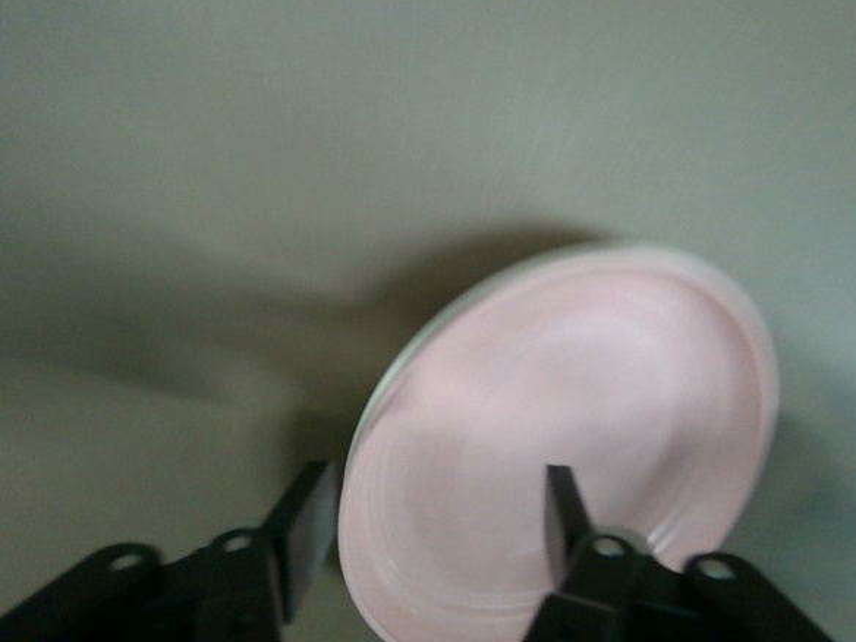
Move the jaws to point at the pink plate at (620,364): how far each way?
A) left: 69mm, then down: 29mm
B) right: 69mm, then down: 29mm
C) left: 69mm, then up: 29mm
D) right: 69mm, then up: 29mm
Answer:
D)
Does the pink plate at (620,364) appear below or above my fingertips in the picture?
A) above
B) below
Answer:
A)
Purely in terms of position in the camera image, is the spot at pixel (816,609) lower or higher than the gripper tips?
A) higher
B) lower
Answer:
B)
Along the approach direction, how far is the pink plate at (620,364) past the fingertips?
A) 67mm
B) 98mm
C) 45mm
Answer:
A)
